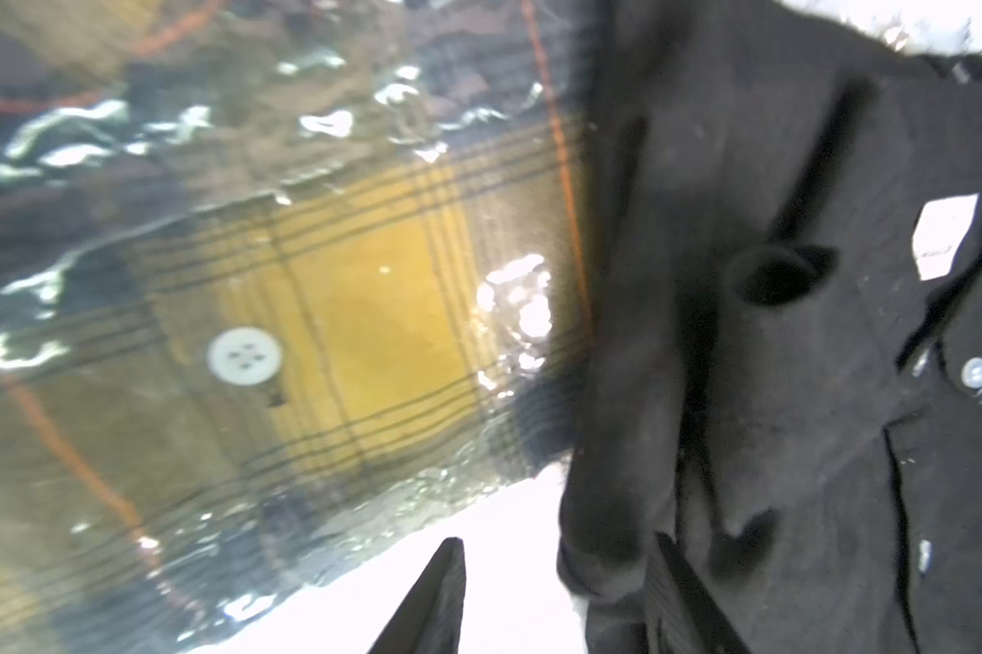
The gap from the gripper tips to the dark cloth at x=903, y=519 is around 16 cm.
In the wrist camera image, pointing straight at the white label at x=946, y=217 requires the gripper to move up.
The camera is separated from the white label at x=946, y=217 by 14 cm.
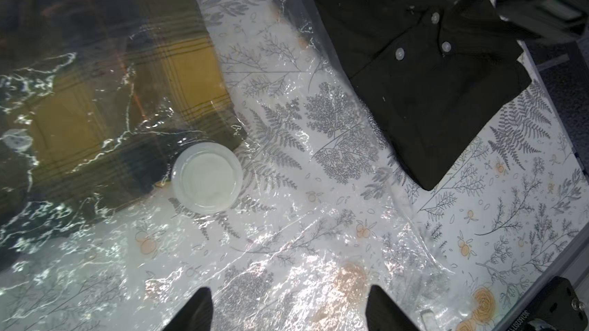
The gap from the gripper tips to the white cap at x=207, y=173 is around 11 cm.
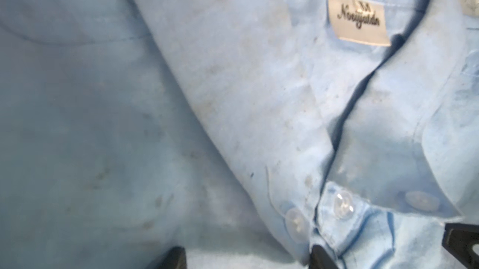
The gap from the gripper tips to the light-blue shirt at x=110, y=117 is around 7 cm.
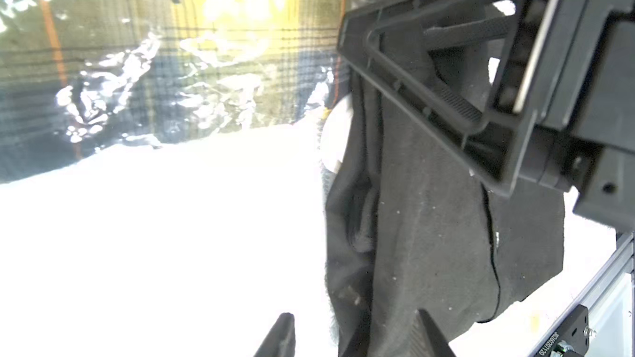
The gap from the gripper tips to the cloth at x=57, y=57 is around 12 cm.
